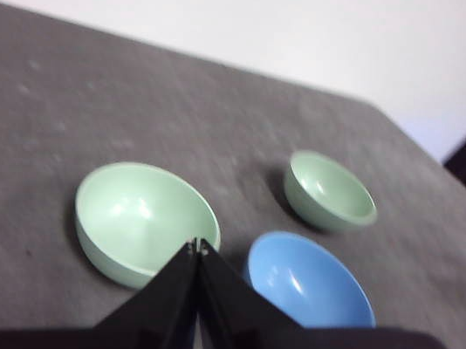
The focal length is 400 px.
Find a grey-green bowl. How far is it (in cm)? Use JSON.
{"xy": [329, 191], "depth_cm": 61.1}
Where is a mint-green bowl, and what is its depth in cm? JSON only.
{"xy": [147, 222], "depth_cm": 41.9}
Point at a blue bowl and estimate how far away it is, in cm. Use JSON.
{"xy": [309, 280], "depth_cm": 43.3}
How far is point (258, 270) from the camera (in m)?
0.412
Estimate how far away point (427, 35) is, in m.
1.043
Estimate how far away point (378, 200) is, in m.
0.713
